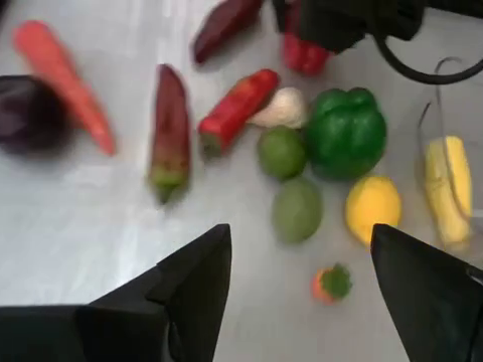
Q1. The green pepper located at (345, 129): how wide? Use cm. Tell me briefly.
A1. 7.3cm wide.

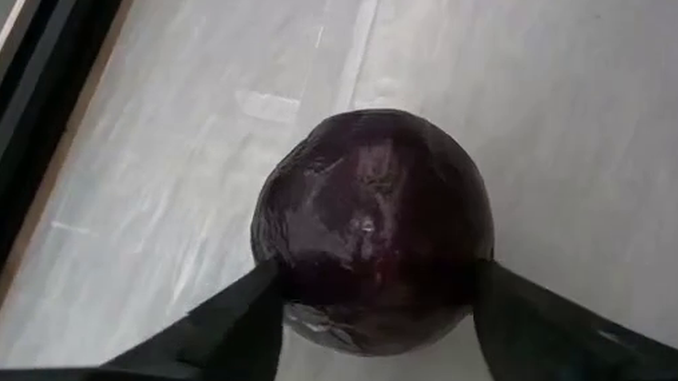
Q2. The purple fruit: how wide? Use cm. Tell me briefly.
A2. 6.3cm wide.

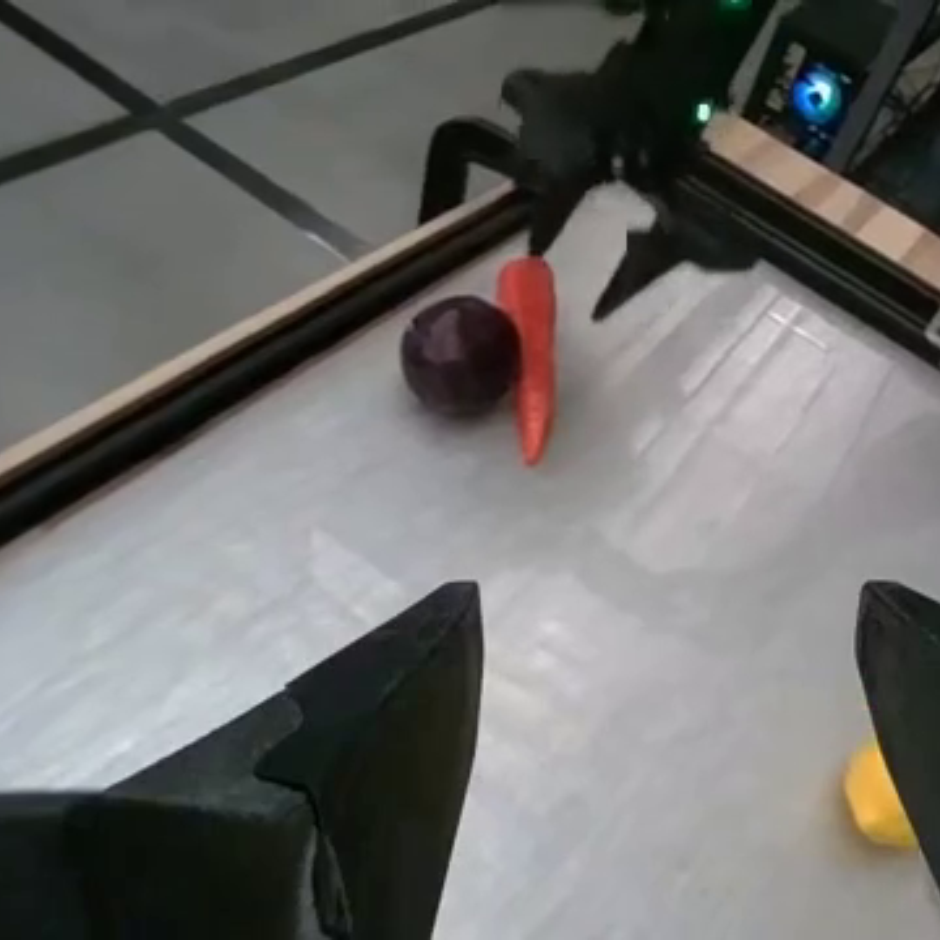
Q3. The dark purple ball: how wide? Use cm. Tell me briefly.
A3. 6.3cm wide.

